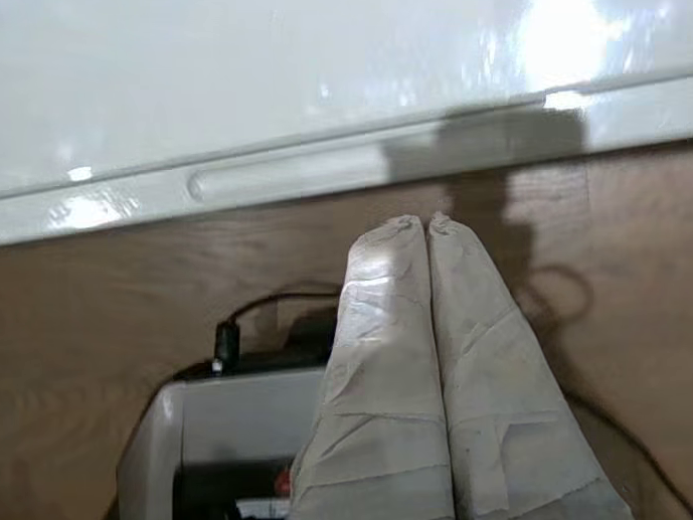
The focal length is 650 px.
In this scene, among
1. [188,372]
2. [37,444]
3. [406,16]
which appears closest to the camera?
[406,16]

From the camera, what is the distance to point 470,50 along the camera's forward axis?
0.701 feet

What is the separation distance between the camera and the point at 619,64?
20.3cm

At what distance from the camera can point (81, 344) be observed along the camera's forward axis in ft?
3.314

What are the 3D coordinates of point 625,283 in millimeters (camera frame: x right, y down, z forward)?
(345, 29, 793)

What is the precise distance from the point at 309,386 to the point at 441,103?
18.48 inches

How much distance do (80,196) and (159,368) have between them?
30.37 inches

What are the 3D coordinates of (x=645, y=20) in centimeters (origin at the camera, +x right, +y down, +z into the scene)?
(9.2, -7.4, 19.9)

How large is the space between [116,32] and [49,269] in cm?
84.2

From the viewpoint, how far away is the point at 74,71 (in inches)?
9.90

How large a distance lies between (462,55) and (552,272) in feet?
2.112

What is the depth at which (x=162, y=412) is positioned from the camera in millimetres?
699

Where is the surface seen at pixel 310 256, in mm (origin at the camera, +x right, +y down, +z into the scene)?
(-49, -4, 890)

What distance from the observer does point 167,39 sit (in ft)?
0.786

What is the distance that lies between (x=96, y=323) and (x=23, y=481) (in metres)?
0.333

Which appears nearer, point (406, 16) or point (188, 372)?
point (406, 16)

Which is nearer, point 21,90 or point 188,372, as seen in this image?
point 21,90

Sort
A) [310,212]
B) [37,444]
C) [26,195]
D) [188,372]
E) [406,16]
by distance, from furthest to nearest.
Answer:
1. [37,444]
2. [310,212]
3. [188,372]
4. [26,195]
5. [406,16]

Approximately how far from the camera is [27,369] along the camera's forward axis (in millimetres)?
1045

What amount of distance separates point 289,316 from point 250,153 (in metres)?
0.687

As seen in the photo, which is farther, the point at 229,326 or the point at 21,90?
the point at 229,326

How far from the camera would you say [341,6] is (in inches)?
8.74

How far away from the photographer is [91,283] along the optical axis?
0.984 meters
